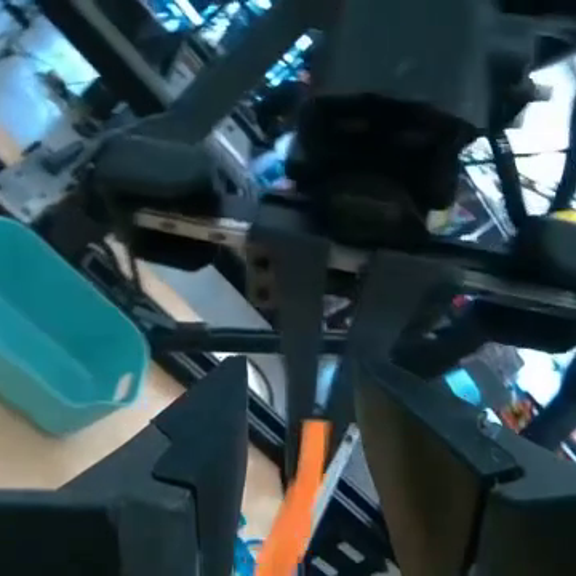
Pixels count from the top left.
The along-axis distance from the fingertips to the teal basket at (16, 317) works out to 28 cm.
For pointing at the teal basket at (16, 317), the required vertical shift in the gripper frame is down.
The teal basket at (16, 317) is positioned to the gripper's left.
